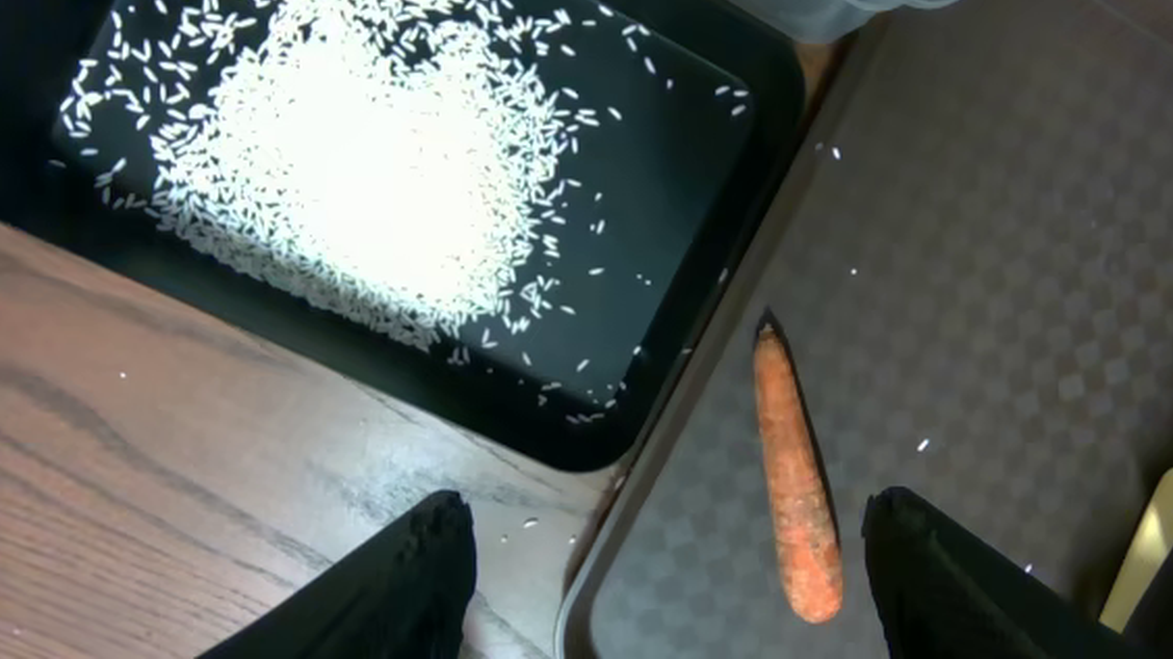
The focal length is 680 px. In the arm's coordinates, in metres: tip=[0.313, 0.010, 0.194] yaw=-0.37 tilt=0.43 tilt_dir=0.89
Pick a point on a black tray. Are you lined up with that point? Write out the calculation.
Black tray: at (693, 171)
Spot straight below the gripper: (595, 338)
Gap right in the image ≈ 0.042 m
Gap up in the image ≈ 0.074 m
Image right, in the arm's axes = (cos(yaw), sin(yaw)) = (cos(-0.37), sin(-0.37)) = (0.932, -0.362)
Image up, in the arm's axes = (-sin(yaw), cos(yaw)) = (0.362, 0.932)
Move = gap right * image right + gap up * image up = 0.042 * (0.932, -0.362) + 0.074 * (0.362, 0.932) = (0.066, 0.054) m
New position = tip + move = (0.313, 0.010) + (0.066, 0.054) = (0.379, 0.064) m
Distance to move = sqrt(0.066^2 + 0.054^2) = 0.085 m
Lined up (within 0.02 m)? 0.085 >= 0.02, so no
